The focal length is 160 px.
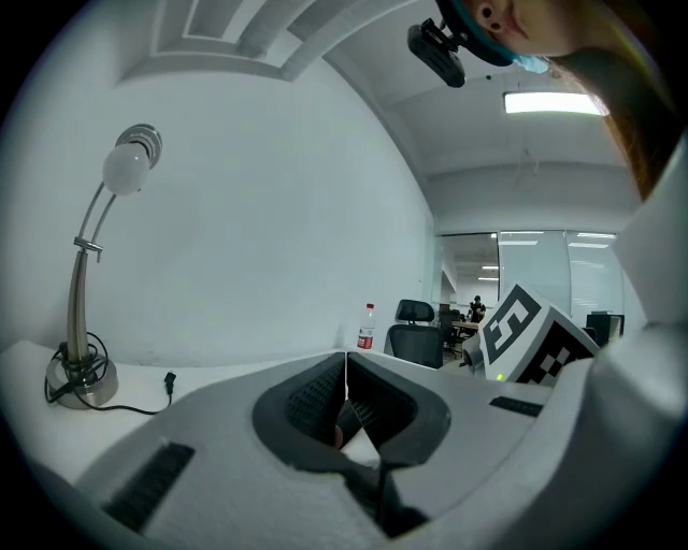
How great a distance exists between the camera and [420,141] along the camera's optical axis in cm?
184.4

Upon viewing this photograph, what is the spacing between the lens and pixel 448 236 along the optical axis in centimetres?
247.1

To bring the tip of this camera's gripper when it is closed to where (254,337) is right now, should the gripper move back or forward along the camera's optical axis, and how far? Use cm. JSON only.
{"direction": "forward", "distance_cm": 32.3}

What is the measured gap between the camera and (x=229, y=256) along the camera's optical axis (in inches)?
15.04

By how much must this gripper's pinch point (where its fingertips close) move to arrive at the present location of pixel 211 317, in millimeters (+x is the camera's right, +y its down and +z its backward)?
(-356, 60, -236)

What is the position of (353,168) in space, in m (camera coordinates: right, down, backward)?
(0.043, -0.552, -0.756)

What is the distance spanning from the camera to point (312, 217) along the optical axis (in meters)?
0.58

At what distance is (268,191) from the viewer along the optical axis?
0.45 meters

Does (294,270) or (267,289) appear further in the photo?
(294,270)

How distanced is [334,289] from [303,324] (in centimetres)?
19.9

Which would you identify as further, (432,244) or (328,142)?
(432,244)

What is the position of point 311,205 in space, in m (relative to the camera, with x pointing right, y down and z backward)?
(-0.126, -0.257, -0.577)

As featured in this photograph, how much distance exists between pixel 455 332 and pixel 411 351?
11.629 feet

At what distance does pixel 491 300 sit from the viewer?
3615mm

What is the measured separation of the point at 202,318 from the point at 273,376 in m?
0.42

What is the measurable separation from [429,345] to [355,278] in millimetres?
891

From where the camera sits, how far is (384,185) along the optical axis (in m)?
1.01

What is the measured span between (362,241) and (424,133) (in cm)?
223.3

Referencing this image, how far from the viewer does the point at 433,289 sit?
2.00m

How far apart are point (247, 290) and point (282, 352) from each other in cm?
24.5

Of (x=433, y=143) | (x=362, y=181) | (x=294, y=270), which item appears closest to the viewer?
(x=294, y=270)

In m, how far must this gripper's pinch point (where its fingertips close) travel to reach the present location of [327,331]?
0.58

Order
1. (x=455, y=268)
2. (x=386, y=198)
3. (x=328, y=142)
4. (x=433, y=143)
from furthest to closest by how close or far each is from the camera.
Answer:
(x=455, y=268) > (x=433, y=143) > (x=386, y=198) > (x=328, y=142)

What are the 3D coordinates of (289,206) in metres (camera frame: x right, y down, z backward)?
(-0.187, -0.228, -0.511)

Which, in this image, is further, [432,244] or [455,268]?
[455,268]

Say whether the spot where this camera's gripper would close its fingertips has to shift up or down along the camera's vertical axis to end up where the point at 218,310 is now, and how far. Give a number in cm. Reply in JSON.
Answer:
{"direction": "down", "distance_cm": 4.5}

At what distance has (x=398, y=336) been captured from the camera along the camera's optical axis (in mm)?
1102
